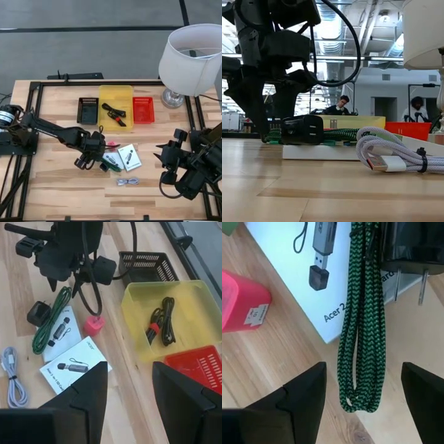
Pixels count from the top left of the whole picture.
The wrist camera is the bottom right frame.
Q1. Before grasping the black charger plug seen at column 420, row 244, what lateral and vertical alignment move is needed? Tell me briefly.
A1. 21 mm to the right and 63 mm up.

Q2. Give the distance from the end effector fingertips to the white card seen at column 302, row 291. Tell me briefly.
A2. 61 mm, roughly.

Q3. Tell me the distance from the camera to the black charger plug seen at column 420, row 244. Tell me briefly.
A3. 84 mm from the camera.

